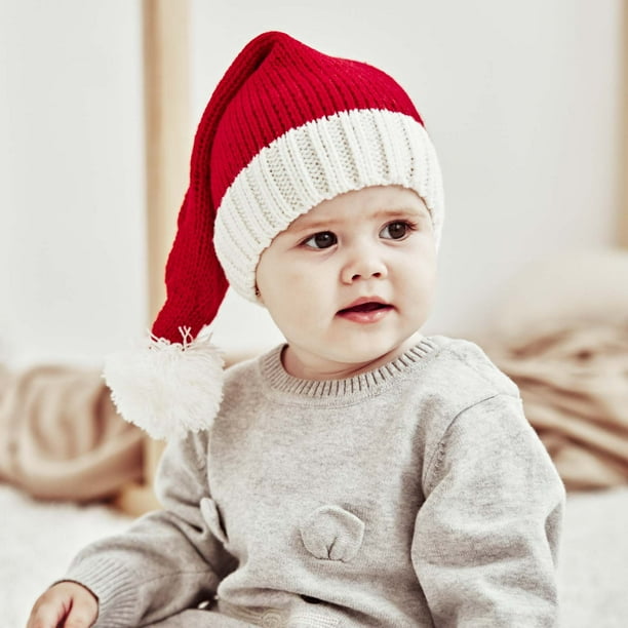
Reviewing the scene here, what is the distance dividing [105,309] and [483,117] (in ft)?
3.69

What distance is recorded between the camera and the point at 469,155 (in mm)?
2520

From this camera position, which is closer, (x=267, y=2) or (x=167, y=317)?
(x=167, y=317)

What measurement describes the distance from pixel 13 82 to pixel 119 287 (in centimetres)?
61

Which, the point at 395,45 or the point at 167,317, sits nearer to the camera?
the point at 167,317

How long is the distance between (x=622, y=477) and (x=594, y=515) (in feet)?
0.66

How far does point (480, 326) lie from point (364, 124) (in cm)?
195

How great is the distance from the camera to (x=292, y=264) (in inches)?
32.4

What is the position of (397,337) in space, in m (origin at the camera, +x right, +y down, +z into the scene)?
(0.07, 0.02, 0.83)

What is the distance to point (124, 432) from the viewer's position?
6.02ft

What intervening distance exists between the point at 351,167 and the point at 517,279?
1868mm

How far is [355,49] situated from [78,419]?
0.98 meters

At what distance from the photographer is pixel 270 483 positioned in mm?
861

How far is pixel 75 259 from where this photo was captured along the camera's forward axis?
93.5 inches

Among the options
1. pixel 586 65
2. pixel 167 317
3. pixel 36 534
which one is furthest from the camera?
pixel 586 65

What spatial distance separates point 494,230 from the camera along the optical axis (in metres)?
2.61

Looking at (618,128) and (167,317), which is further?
(618,128)

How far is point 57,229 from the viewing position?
2381mm

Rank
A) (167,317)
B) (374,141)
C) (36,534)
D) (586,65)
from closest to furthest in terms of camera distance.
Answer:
(374,141) → (167,317) → (36,534) → (586,65)

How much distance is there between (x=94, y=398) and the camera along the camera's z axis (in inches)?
73.7

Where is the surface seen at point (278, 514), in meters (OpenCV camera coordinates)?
(-0.03, 0.18, 0.84)

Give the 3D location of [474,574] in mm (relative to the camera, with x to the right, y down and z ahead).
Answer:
(125, 203, 727)

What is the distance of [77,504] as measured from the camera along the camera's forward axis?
5.88 ft
